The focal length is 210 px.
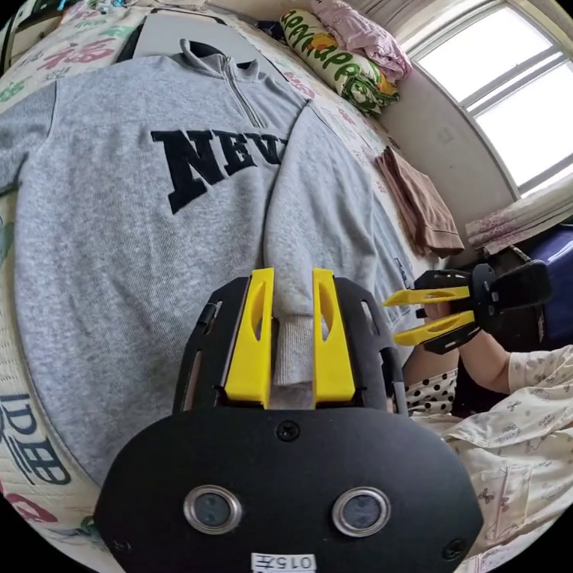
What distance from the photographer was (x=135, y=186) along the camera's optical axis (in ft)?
0.512

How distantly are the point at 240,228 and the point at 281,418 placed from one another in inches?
7.29

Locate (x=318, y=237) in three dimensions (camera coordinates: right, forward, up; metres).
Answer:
(0.041, 0.262, 0.062)

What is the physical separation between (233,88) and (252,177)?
9.86 inches

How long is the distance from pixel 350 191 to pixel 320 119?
9.50 inches

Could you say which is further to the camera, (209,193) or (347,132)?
(347,132)

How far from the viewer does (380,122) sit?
1.106 meters

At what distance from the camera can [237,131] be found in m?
0.249

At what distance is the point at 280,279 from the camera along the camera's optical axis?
197mm

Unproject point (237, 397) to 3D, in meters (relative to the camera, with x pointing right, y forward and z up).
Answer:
(-0.016, 0.064, -0.037)

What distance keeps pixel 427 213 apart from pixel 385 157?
0.793 feet

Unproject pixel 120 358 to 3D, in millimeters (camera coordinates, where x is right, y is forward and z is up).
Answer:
(-122, 123, -56)

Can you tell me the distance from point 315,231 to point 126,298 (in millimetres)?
221

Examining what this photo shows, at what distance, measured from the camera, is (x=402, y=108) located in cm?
95.5

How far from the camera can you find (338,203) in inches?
12.47

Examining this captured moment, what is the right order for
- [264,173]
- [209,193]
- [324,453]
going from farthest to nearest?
[264,173] > [209,193] > [324,453]

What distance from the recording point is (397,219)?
51.6 centimetres

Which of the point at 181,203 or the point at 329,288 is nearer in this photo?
the point at 329,288

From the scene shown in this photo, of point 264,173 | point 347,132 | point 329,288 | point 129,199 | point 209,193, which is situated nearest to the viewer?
point 329,288

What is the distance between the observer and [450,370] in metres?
0.369

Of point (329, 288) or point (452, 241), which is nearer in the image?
point (329, 288)

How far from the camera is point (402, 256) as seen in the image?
1.421 feet

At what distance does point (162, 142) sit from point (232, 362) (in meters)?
0.252
